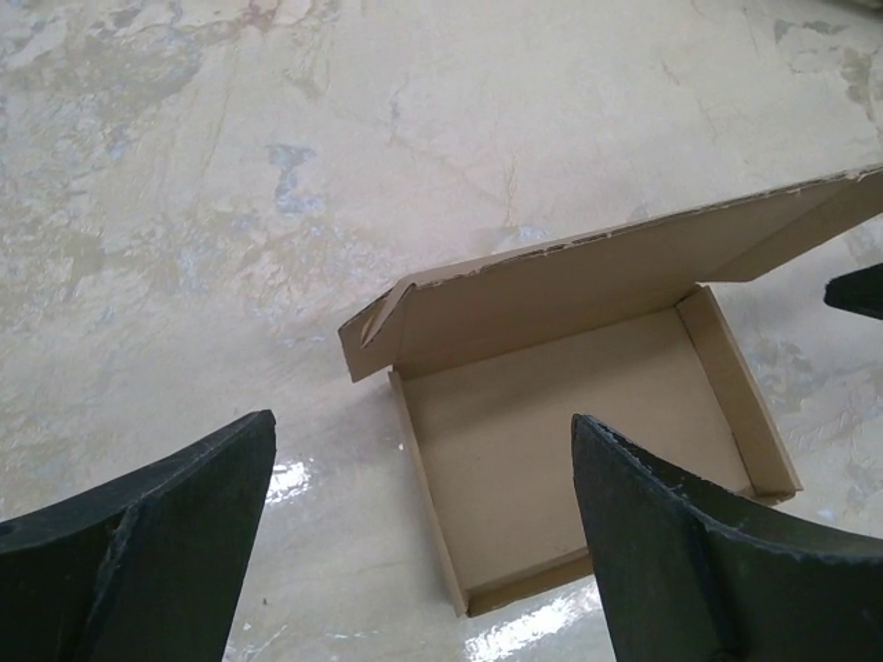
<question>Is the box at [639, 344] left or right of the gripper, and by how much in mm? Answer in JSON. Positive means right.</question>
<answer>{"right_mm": 132}</answer>
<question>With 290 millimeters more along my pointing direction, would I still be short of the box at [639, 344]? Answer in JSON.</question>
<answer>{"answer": false}</answer>
